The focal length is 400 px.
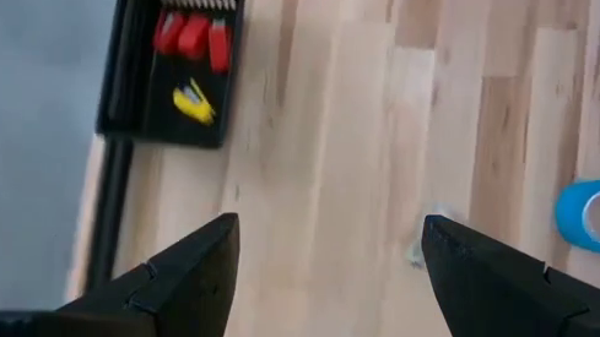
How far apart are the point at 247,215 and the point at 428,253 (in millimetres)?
280

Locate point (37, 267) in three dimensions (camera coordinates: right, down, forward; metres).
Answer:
(-0.854, 0.323, 1.277)

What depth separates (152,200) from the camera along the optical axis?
380 millimetres

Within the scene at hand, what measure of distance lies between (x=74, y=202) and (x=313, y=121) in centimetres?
118.9

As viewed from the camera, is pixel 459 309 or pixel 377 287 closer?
pixel 459 309

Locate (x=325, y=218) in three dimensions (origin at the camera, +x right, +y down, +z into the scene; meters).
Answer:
(0.024, 0.046, 0.364)

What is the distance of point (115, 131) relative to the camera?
34.2 cm

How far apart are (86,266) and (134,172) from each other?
9.7 centimetres

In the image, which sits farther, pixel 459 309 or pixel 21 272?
pixel 21 272

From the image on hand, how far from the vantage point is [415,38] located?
1.218 ft

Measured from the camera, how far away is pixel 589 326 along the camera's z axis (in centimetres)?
5.5

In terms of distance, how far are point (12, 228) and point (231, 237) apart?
60.41 inches

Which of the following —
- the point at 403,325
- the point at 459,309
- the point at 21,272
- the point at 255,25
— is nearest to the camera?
the point at 459,309

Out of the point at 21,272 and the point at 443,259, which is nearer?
the point at 443,259

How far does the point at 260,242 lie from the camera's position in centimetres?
36.7

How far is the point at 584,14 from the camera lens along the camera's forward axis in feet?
1.18

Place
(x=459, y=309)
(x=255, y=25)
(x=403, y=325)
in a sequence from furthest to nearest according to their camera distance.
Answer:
(x=255, y=25) > (x=403, y=325) > (x=459, y=309)

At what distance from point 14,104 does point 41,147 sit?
185 millimetres

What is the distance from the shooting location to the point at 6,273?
128.4 cm

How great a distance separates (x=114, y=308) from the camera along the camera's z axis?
0.06 metres

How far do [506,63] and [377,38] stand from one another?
0.391 feet

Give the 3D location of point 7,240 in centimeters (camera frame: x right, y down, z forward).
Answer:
(-96.3, 23.9, 129.5)

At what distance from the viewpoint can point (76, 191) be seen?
4.223 ft
